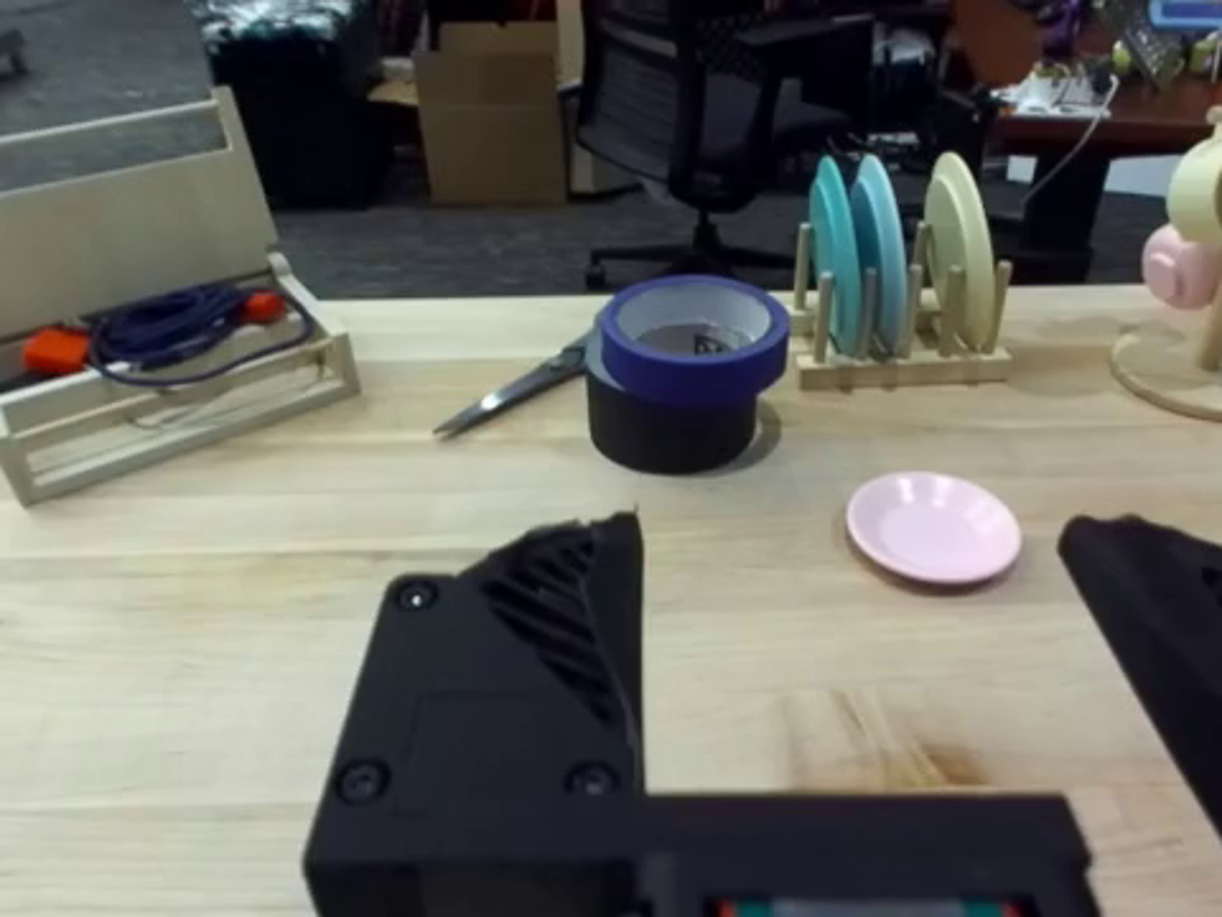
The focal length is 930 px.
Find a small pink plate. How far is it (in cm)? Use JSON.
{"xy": [933, 523], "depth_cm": 44.4}
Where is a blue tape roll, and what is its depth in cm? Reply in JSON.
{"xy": [693, 329], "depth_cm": 52.4}
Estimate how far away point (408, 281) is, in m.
2.673
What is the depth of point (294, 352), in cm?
52.0
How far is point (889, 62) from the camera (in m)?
2.108
